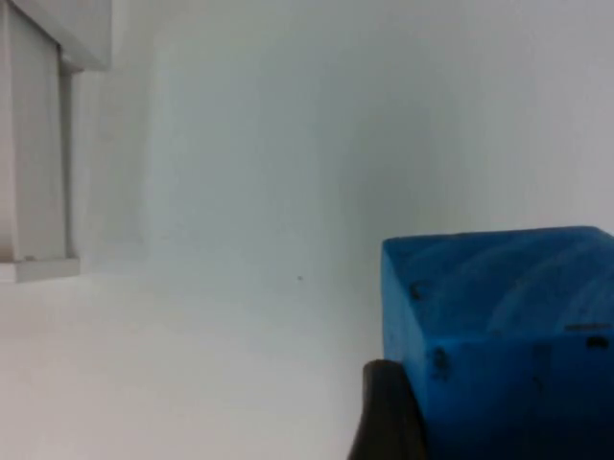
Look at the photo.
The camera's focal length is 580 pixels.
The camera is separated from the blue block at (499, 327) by 4 inches.
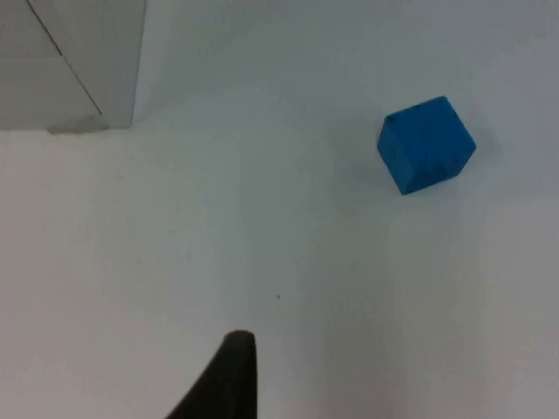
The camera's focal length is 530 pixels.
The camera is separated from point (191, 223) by 17 inches.
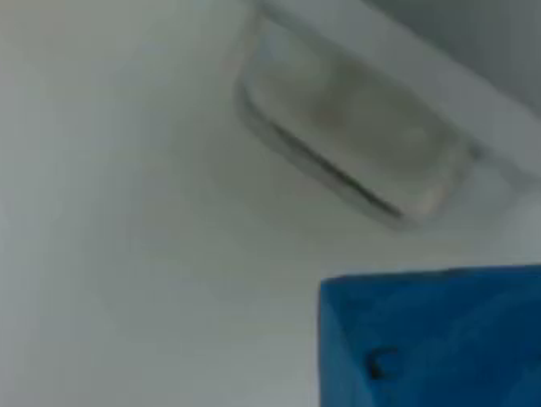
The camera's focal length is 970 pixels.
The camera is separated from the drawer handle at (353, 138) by 12 inches.
